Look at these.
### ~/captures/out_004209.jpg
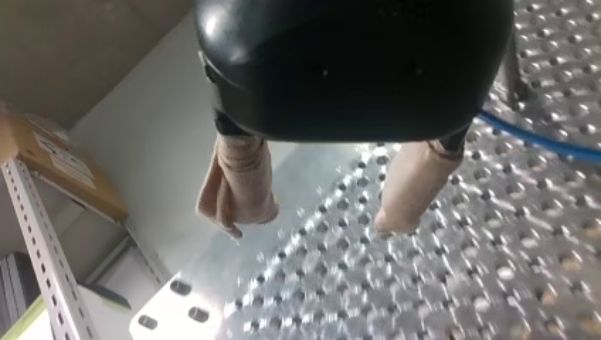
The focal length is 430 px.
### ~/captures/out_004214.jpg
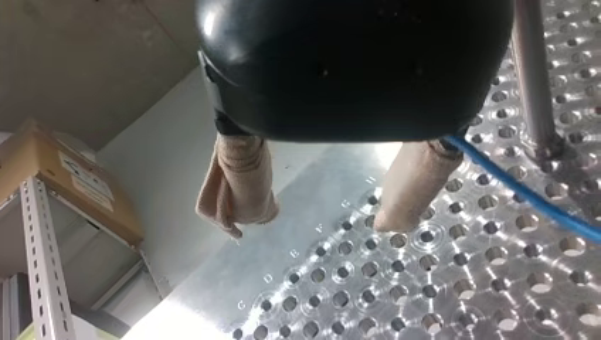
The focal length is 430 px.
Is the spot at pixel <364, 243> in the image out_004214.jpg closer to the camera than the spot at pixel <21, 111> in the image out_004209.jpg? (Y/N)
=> Y
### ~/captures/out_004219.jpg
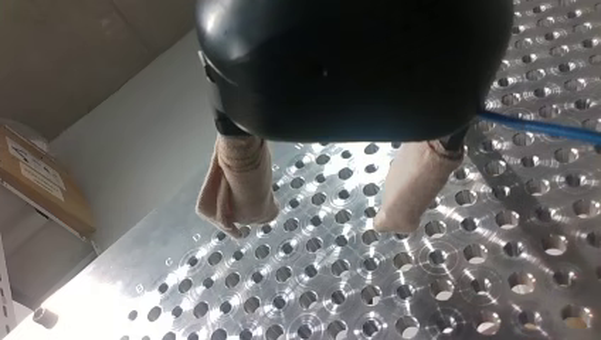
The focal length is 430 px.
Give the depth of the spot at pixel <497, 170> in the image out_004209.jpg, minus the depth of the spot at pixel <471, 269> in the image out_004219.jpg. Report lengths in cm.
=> 7.5
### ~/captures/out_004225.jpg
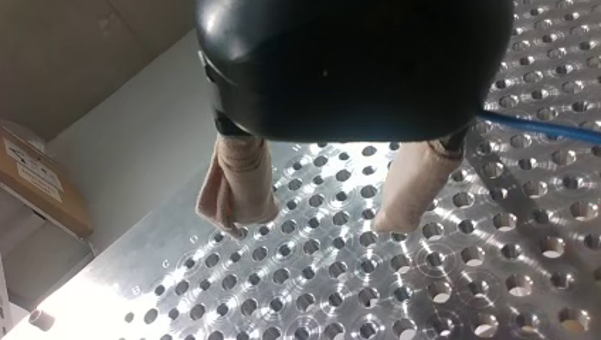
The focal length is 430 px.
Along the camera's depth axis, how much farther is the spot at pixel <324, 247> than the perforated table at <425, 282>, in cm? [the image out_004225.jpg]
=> 3.1
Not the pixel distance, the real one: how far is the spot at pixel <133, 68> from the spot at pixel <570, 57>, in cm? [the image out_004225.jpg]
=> 224.2
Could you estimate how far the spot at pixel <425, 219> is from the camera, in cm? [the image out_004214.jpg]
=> 21.1
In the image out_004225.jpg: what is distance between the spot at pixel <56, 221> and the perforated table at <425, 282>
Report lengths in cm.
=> 138.1
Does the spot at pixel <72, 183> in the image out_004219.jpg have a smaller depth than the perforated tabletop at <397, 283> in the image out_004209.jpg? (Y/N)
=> N
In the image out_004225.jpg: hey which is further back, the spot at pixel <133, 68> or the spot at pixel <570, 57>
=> spot at pixel <133, 68>
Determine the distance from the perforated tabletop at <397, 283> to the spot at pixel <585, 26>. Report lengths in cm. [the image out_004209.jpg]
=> 20.2
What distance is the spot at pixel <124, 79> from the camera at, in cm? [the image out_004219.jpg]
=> 215.5
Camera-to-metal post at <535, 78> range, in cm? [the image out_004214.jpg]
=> 17.3
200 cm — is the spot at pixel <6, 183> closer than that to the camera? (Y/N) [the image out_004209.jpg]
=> Y
